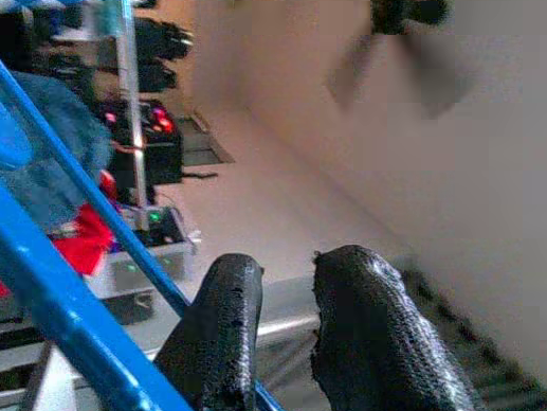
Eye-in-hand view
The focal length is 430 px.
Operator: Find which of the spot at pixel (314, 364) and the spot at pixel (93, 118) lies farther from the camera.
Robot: The spot at pixel (93, 118)
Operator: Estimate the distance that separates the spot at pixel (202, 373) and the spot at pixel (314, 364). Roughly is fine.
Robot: 0.03 m
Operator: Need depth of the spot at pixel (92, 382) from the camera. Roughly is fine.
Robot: 0.04 m
